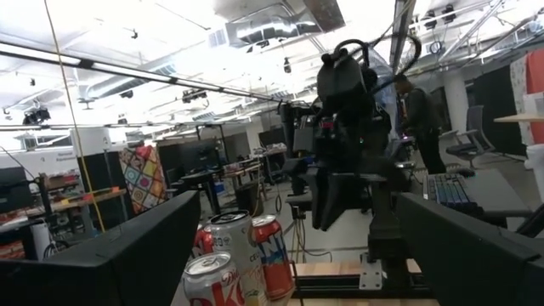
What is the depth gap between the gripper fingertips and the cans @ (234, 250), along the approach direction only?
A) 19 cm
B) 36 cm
A
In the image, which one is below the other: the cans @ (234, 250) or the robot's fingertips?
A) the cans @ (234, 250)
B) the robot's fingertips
A
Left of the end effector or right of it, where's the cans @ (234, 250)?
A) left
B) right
A
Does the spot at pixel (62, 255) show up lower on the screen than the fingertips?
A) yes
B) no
A
